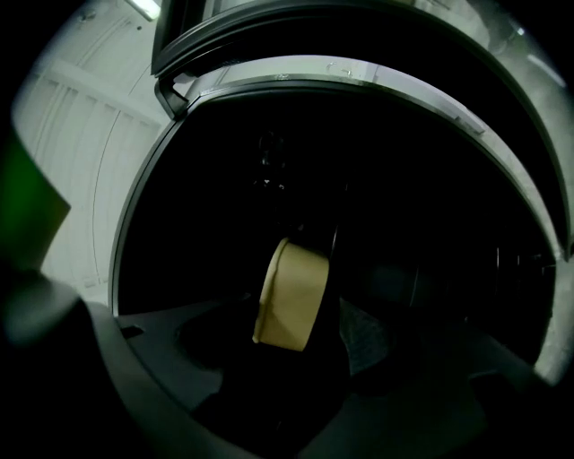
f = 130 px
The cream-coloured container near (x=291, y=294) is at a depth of 94mm.
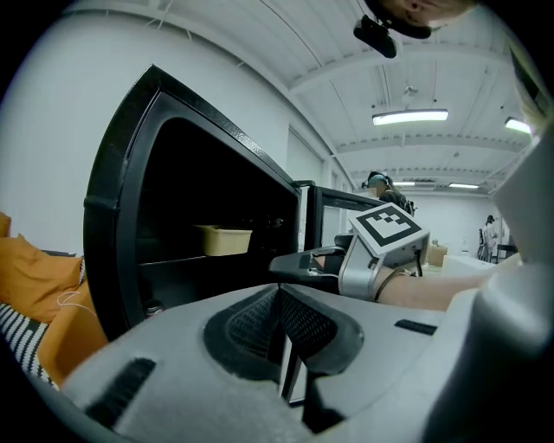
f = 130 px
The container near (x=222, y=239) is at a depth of 211mm.
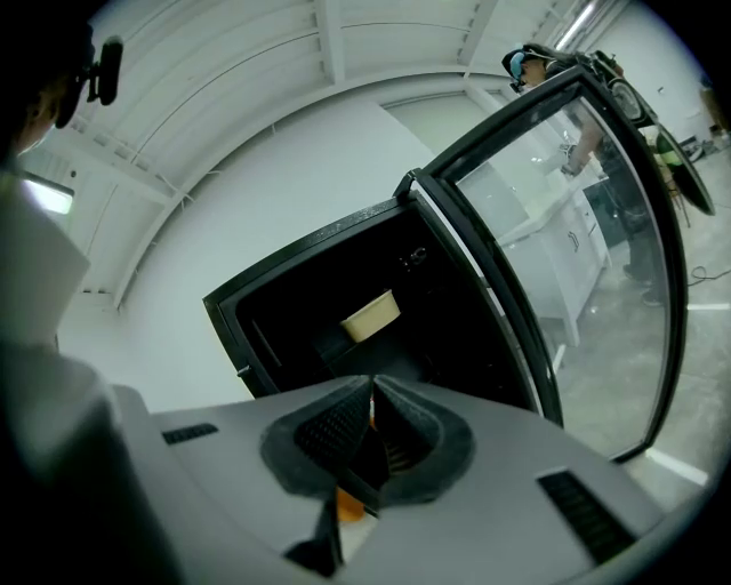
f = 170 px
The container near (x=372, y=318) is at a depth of 285mm.
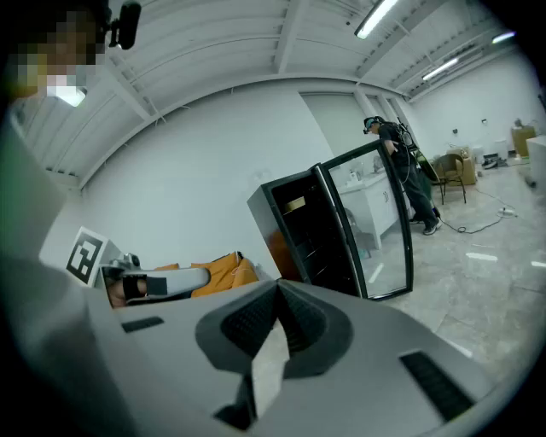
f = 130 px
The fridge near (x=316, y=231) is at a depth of 900mm.
